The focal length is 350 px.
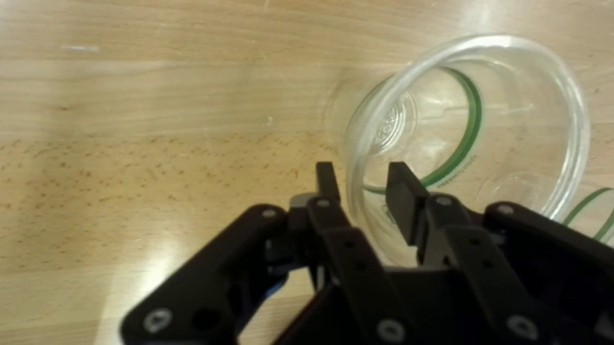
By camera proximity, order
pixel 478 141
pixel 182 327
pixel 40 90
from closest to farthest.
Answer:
pixel 182 327, pixel 40 90, pixel 478 141

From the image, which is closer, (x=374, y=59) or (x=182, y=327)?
(x=182, y=327)

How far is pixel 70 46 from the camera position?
0.681 feet

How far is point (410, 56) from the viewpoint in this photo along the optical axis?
24.4 centimetres

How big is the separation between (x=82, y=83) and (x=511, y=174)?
0.999 ft

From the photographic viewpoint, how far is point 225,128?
0.236 metres

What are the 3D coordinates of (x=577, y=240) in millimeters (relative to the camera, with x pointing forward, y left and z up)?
(104, -79, -20)

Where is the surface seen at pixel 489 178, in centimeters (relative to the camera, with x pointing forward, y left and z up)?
(27.1, -13.9, -0.3)

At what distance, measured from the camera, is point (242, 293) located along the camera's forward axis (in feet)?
0.318

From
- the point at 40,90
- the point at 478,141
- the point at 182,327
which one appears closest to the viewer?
the point at 182,327

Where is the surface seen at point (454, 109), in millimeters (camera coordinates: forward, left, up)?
(251, -104, 45)

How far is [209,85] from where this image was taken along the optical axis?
226 mm

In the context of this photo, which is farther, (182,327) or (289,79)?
(289,79)

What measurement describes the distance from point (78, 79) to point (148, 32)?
51mm

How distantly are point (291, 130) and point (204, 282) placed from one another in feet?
0.548

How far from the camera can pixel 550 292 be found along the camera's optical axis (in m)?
0.104

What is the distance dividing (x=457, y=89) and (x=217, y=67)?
16.4 cm

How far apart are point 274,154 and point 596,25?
0.262m

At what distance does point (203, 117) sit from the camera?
23.1cm

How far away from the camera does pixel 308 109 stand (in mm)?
241

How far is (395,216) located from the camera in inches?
6.34

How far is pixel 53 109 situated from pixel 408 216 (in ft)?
0.709

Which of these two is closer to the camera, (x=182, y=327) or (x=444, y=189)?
(x=182, y=327)
